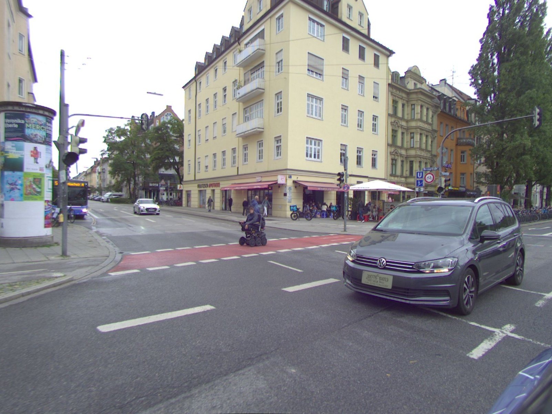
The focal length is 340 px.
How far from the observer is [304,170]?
29.3 meters

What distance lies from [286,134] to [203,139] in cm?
1917

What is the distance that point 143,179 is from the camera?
224 ft

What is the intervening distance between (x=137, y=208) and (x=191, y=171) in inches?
718

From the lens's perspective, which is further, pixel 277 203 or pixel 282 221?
pixel 277 203

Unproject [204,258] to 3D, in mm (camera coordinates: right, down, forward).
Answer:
(-1893, 1289, 8902)

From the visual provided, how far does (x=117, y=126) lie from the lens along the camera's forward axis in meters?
65.4

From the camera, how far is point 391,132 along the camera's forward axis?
39787 mm

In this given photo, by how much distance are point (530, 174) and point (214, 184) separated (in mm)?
37968

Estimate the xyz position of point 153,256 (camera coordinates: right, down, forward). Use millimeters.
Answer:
(-3305, 1277, 9020)

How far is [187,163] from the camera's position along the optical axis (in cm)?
4966

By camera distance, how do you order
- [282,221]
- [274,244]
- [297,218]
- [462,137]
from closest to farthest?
[274,244]
[282,221]
[297,218]
[462,137]

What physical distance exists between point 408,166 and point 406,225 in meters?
39.3

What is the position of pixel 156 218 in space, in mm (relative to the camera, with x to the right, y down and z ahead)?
(-8667, 815, 24294)

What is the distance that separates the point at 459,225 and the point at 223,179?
111ft

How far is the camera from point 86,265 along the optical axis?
752cm

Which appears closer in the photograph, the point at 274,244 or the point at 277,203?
the point at 274,244

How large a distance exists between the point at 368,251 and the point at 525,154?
45.2 m

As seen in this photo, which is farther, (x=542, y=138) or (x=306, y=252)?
(x=542, y=138)

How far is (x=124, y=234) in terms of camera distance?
46.5 feet

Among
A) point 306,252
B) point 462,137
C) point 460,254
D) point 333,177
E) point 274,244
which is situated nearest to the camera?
point 460,254

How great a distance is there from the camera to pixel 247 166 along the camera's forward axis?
34.1 m

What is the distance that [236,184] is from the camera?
3469 centimetres
